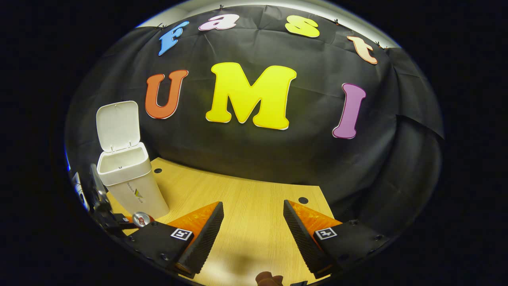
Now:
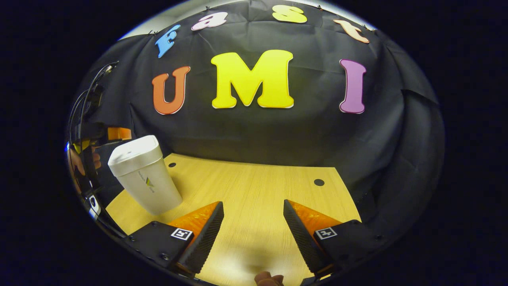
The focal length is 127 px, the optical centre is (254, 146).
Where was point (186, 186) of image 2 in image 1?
[173, 195]
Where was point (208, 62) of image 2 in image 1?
[208, 69]
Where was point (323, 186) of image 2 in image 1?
[306, 204]
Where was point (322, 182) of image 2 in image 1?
[306, 200]
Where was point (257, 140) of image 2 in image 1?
[246, 156]
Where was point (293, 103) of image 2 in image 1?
[288, 125]
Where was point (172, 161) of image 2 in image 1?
[158, 166]
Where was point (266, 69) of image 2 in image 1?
[266, 87]
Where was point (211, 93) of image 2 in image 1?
[206, 104]
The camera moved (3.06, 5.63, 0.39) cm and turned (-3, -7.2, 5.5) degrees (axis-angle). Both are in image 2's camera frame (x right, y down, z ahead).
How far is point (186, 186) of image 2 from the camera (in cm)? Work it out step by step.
Match in image 1: (173, 195)
Lens distortion: too large to triangulate
Depth ≈ 51.3 cm
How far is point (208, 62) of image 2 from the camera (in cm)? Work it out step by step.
Match in image 1: (208, 69)
Lens distortion: too large to triangulate
Depth ≈ 44.9 cm
